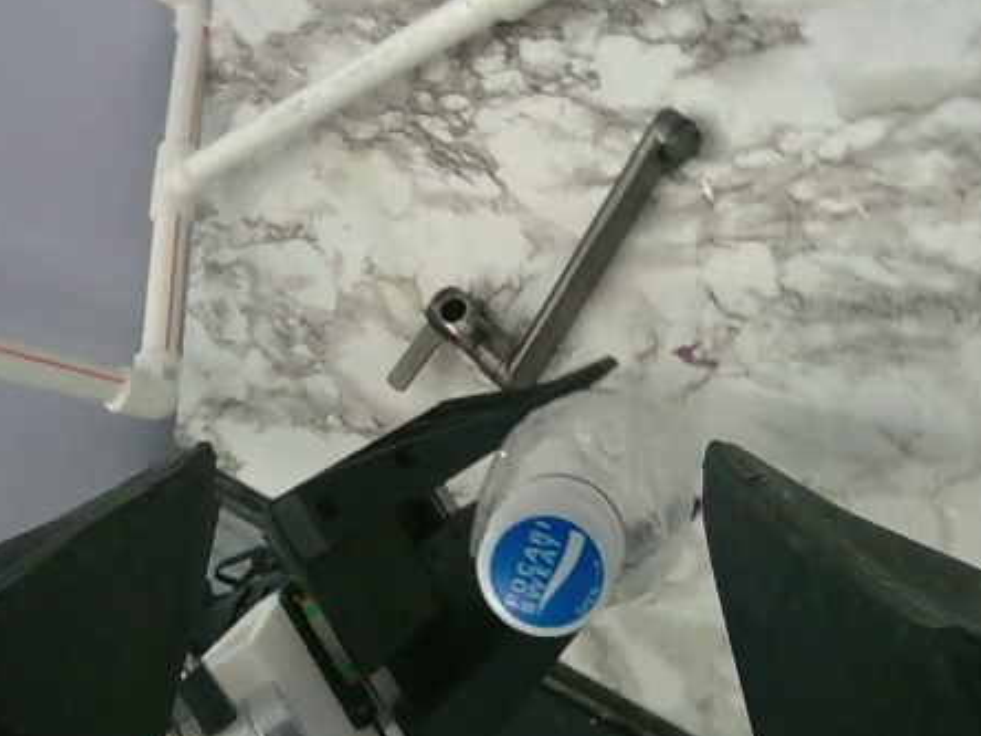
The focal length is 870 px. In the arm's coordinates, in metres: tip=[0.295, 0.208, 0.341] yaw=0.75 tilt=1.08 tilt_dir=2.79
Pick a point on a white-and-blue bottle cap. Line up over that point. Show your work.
White-and-blue bottle cap: pixel (555, 544)
Going straight down, the gripper lands at: (939, 406)
Gap right in the image: about -0.008 m
Gap up in the image: about -0.020 m
Image right, in the arm's axes = (cos(yaw), sin(yaw)) = (cos(0.75), sin(0.75)) = (0.732, 0.682)
Image up, in the arm's axes = (-sin(yaw), cos(yaw)) = (-0.682, 0.732)
Move = gap right * image right + gap up * image up = -0.008 * (0.732, 0.682) + (-0.020) * (-0.682, 0.732) = (0.008, -0.020) m
Target = tip + move = (0.295, 0.208) + (0.008, -0.020) = (0.303, 0.188) m
Distance to move = sqrt(0.008^2 + (-0.020)^2) = 0.022 m
Lined up before moving (within 0.02 m)? 0.022 >= 0.02, so no
